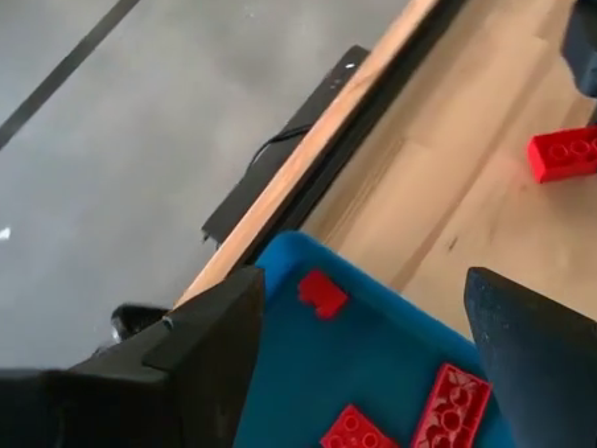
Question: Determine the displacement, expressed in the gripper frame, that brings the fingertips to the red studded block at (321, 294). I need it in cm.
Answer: left: 2.0 cm, down: 9.6 cm, forward: 16.1 cm

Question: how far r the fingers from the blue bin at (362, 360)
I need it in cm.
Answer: about 22.4 cm

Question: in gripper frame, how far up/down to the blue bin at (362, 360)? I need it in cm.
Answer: down: 15.3 cm

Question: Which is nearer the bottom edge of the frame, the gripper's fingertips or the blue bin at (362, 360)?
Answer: the blue bin at (362, 360)

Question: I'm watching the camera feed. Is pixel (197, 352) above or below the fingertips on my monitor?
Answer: below

